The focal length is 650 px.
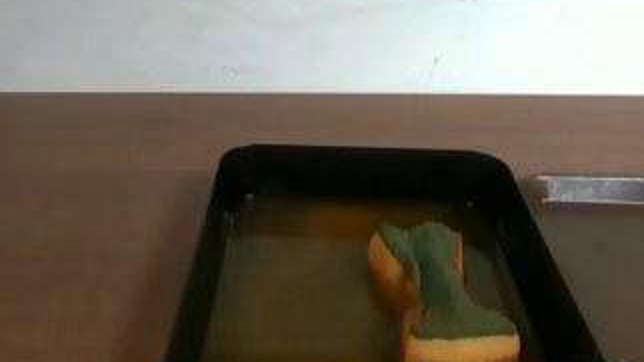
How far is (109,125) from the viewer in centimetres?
56.2

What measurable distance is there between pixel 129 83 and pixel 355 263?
33.7cm

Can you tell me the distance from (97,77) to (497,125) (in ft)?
1.237

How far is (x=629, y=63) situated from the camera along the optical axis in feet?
2.089

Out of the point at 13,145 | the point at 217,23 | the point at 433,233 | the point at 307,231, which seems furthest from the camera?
the point at 217,23

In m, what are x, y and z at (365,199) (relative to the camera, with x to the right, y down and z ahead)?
(0.029, 0.012, 0.455)

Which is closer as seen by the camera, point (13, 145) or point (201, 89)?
point (13, 145)

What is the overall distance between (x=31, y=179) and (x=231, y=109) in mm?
191

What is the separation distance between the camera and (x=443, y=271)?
0.348 meters

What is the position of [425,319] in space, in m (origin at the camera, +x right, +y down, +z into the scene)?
(0.049, 0.067, 0.322)

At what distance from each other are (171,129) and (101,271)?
19.7 cm

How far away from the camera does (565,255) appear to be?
413 millimetres

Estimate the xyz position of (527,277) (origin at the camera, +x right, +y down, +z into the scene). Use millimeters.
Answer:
(116, 55, 380)

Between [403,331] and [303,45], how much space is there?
0.357 meters

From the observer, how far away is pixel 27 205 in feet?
1.466

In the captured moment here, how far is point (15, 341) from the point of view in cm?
33.4

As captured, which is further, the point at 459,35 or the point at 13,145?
the point at 459,35

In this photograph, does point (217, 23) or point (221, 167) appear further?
point (217, 23)

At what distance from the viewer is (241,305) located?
1.193 ft

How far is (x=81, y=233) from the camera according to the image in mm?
420

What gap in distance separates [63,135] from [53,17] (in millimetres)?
126

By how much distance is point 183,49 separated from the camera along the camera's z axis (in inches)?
23.94

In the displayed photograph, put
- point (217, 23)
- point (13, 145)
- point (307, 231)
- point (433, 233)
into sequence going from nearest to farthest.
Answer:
point (433, 233), point (307, 231), point (13, 145), point (217, 23)
